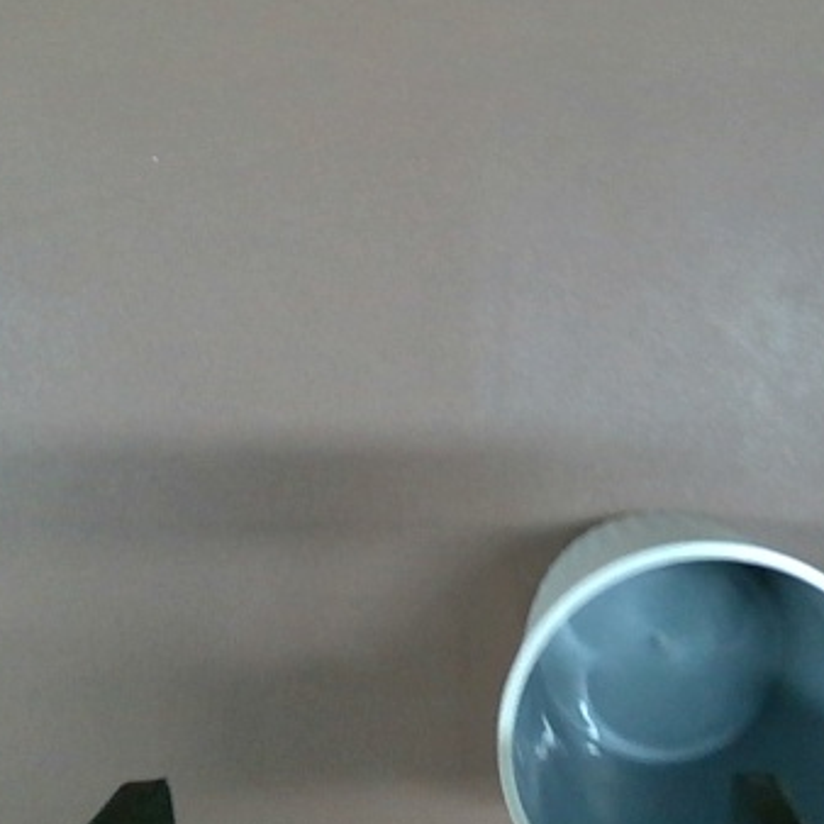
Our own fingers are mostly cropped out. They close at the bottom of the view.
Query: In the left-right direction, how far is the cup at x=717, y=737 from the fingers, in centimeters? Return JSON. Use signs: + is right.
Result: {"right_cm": 7}
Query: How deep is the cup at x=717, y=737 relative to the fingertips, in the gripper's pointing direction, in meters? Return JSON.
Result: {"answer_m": 0.11}
